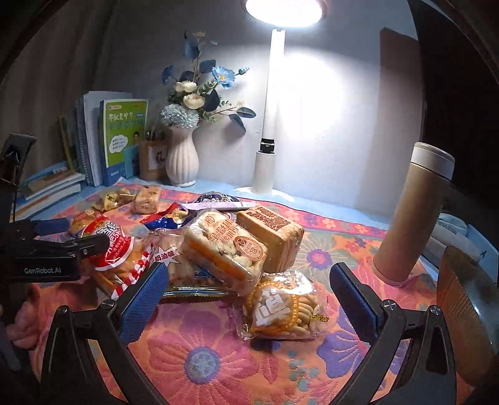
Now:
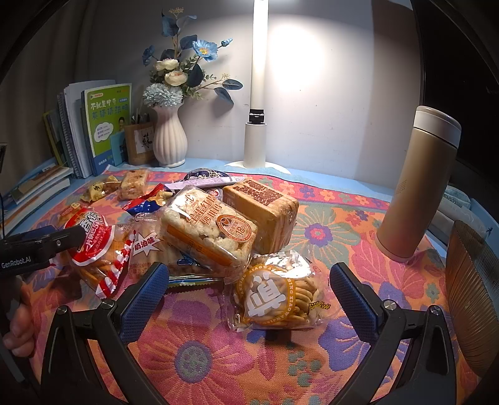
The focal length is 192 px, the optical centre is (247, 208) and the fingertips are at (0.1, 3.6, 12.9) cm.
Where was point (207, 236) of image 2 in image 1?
[225, 253]
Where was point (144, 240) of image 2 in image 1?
[164, 253]
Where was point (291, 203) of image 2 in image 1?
[298, 229]
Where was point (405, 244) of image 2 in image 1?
[400, 268]
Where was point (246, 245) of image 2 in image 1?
[258, 263]
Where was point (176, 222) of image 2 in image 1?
[199, 238]
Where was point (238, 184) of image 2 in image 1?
[250, 210]
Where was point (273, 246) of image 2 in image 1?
[280, 267]
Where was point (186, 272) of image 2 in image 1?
[200, 284]
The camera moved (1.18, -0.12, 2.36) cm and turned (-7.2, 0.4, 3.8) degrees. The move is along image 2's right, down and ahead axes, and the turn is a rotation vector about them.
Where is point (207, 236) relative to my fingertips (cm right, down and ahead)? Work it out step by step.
Match in image 1: (225, 253)
Lens distortion: too large to triangulate
Depth by eye ≈ 13.5 cm
Right of the camera ≈ -2.9 cm
Down from the camera ≈ 2.1 cm
From the fingertips = (right, down, depth) − fingertips = (-2.9, 2.1, 13.5) − (0.1, 3.6, 12.9) = (-3.0, -1.5, 0.6) cm
Between the fingers? maybe
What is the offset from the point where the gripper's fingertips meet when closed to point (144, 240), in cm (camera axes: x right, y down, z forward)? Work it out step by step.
Match in image 1: (164, 253)
Lens distortion: too large to triangulate
Depth by eye ≈ 14.8 cm
Right of the camera ≈ -9.0 cm
Down from the camera ≈ 2.8 cm
From the fingertips = (right, down, depth) − fingertips = (-9.0, 2.8, 14.8) − (0.1, 3.6, 12.9) = (-9.1, -0.8, 1.9) cm
Between the fingers? no
